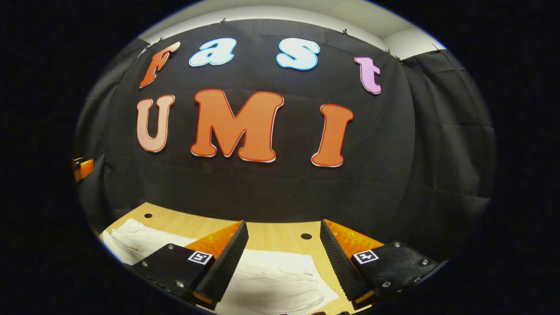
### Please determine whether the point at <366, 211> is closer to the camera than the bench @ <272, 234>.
no

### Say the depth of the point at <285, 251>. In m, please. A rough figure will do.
0.45 meters

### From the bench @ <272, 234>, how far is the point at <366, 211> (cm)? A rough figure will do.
56 centimeters

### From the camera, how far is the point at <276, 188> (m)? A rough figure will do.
0.61 meters

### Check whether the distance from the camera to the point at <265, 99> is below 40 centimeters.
no

